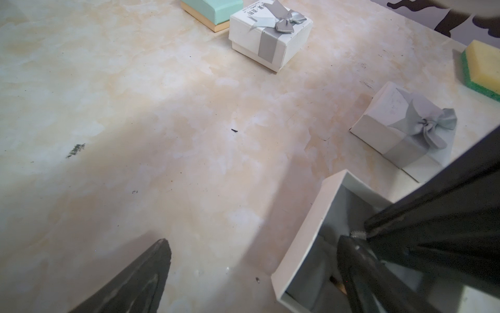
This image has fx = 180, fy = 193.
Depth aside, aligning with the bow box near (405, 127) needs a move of 13.7 cm right and 3.3 cm up.
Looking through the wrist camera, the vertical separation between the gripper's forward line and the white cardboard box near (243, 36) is 10.6 cm up.
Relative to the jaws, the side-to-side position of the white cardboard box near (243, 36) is 1.0 cm left.
